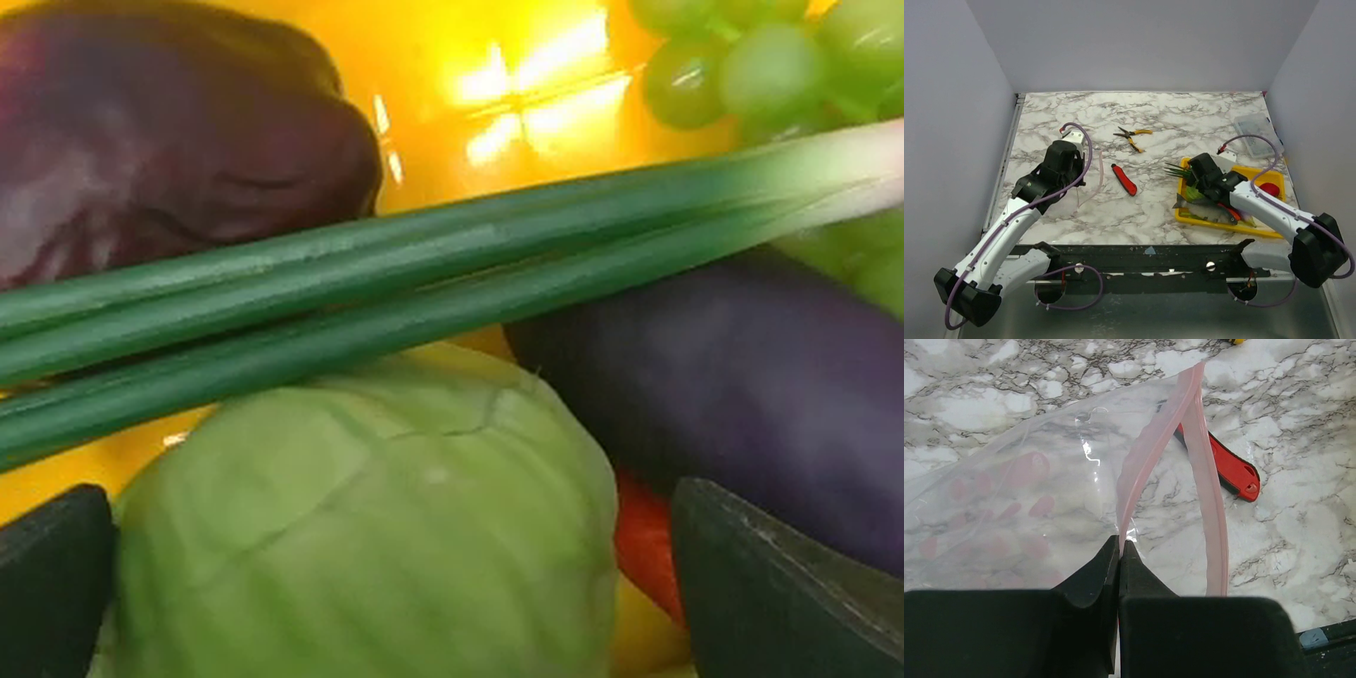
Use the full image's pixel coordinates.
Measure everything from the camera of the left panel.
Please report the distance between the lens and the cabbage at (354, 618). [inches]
4.7 in or so.

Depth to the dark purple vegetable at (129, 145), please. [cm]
About 14.5 cm from the camera.

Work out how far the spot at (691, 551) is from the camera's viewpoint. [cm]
I'd estimate 13.9 cm.

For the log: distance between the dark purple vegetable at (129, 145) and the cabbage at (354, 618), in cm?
That's roughly 8.0 cm.

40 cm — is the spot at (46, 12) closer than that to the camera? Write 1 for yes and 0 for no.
1

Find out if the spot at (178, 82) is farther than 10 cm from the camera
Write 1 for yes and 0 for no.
1

